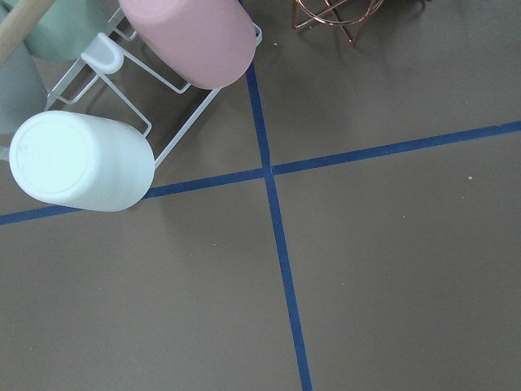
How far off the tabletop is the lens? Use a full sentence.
The lens's height over the tabletop is 382 mm.
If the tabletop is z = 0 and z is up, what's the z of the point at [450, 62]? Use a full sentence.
Measured up from the tabletop, the point at [450, 62] is at 0 mm.
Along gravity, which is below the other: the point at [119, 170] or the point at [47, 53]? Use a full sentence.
Of the point at [119, 170] and the point at [47, 53], the point at [47, 53] is lower.
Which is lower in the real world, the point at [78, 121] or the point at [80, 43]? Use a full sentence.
Of the point at [78, 121] and the point at [80, 43], the point at [80, 43] is lower.
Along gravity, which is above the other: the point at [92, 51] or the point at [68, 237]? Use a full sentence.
Of the point at [92, 51] and the point at [68, 237], the point at [92, 51] is higher.
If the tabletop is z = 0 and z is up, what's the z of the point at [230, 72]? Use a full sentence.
Relative to the tabletop, the height of the point at [230, 72] is 75 mm.
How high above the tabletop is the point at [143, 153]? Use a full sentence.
Relative to the tabletop, the height of the point at [143, 153] is 100 mm.
